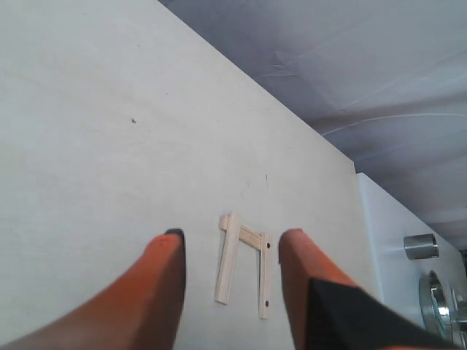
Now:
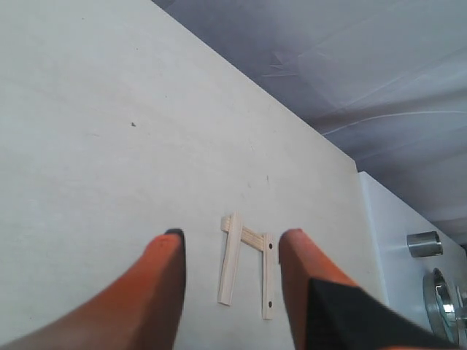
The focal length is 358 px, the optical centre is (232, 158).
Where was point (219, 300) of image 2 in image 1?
[216, 299]
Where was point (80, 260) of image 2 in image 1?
[78, 257]
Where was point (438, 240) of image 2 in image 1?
[434, 242]
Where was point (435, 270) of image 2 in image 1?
[431, 272]
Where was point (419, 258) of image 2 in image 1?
[416, 260]
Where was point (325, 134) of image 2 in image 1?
[324, 134]
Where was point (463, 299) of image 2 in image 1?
[458, 302]
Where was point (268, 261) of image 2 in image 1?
[266, 260]
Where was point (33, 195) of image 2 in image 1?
[33, 191]
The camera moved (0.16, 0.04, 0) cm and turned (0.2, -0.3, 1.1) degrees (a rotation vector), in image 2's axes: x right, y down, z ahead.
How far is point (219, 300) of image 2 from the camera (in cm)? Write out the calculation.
Same point in image 1: (216, 299)
Lens distortion: small
With the camera's turn undone = (216, 299) rotated by (-0.2, 0.3, -1.1) degrees = (221, 301)
Disparity in x = 221 - 219 = 2 px, too small to triangulate
Depth ≈ 41.3 cm
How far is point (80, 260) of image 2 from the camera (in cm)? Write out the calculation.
Same point in image 1: (78, 257)
Lens distortion: small
With the camera's turn undone = (78, 257) rotated by (-0.2, 0.3, -1.1) degrees = (82, 261)
Disparity in x = 82 - 80 = 2 px, too small to triangulate
Depth ≈ 30.3 cm
